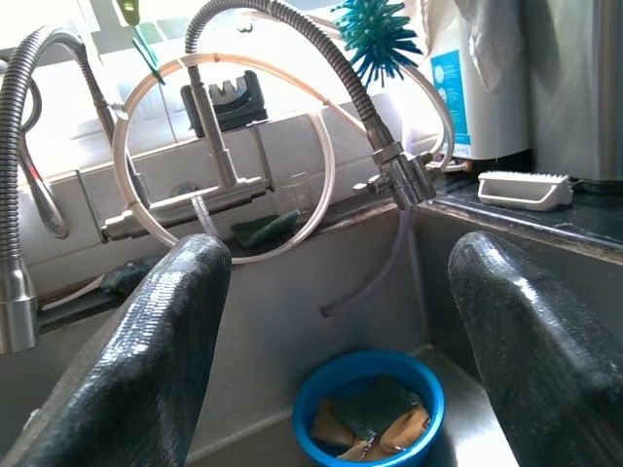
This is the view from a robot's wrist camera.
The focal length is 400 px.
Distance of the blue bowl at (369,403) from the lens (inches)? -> 17.3 in, roughly.
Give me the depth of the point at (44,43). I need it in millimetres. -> 288 mm, roughly.
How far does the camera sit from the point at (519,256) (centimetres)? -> 8.1 cm or so.
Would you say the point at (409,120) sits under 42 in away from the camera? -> Yep.
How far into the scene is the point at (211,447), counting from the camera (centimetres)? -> Its depth is about 44.9 cm.
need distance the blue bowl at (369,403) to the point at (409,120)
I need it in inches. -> That's roughly 13.5 in.
